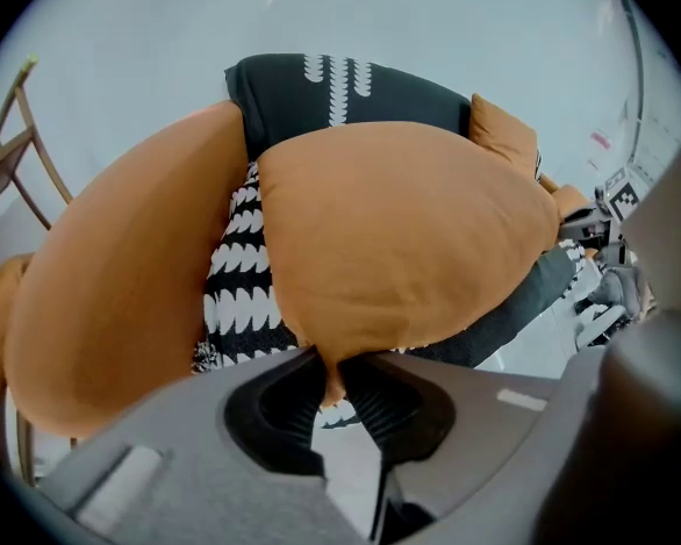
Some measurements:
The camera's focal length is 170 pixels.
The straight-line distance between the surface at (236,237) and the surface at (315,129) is 381 millimetres.
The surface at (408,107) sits 380 millimetres from the camera.
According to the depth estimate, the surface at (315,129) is 380 millimetres from the camera.
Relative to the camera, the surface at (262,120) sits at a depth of 322 millimetres.
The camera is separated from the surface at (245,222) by 229 millimetres.
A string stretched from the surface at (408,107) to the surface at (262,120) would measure 421 millimetres.
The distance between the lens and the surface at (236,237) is 211 millimetres.
